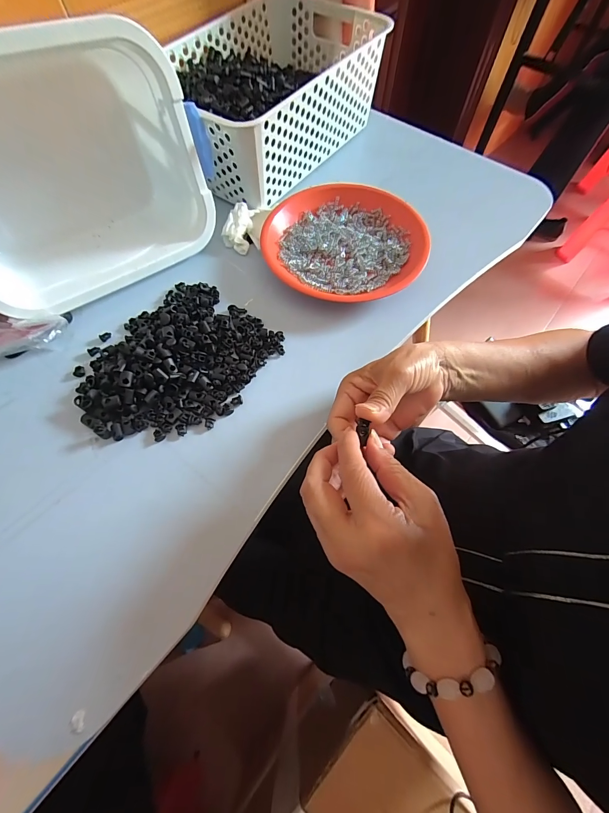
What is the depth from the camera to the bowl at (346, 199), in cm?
41.3
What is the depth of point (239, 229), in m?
0.42
